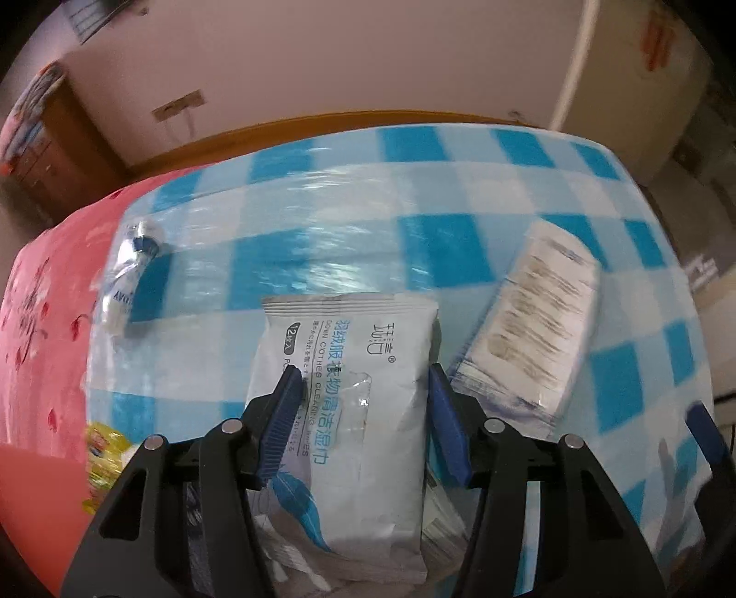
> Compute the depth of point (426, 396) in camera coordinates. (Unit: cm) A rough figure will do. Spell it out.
twelve centimetres
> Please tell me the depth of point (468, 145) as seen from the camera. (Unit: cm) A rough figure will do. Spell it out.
twenty-one centimetres
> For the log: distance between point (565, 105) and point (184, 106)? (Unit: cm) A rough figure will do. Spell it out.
one hundred sixty-four centimetres
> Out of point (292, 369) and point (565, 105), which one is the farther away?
point (565, 105)
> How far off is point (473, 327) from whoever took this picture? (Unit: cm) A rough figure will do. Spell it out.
fifteen centimetres
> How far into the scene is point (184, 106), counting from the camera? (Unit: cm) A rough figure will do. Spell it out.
ninety-five centimetres
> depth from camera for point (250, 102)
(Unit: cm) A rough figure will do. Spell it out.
one hundred one centimetres
